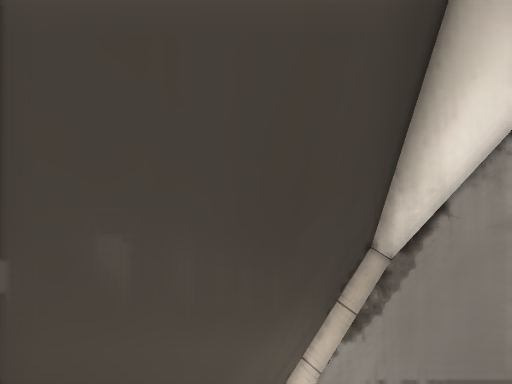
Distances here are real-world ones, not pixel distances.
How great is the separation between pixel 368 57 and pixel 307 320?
0.607m

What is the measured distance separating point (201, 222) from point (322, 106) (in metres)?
0.083

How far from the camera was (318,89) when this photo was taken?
130mm

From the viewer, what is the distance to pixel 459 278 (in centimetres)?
17.5

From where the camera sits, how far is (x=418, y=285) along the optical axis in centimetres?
29.0

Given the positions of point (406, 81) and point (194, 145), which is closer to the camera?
point (194, 145)

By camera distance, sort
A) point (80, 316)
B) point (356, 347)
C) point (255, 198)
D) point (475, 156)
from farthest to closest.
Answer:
1. point (356, 347)
2. point (475, 156)
3. point (255, 198)
4. point (80, 316)

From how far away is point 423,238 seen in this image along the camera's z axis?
514mm

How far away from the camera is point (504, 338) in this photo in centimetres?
9.2

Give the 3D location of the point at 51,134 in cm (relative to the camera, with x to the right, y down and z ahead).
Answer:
(-3.8, -1.1, 5.3)

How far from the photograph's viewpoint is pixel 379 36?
0.157 metres

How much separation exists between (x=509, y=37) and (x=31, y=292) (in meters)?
0.340

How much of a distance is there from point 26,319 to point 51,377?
0.030 m

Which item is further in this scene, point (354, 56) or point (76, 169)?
point (354, 56)

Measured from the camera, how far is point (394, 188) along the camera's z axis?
2.053 feet

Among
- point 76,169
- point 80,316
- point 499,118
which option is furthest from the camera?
point 499,118

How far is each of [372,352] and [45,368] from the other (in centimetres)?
32.3

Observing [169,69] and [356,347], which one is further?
[356,347]

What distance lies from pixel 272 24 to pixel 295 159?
7.3cm

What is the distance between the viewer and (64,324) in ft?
0.259

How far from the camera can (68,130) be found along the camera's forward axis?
0.055m

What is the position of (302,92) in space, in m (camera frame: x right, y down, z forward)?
(0.019, -0.041, 0.120)

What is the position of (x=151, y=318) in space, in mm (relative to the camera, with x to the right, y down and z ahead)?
(-41, 50, 114)
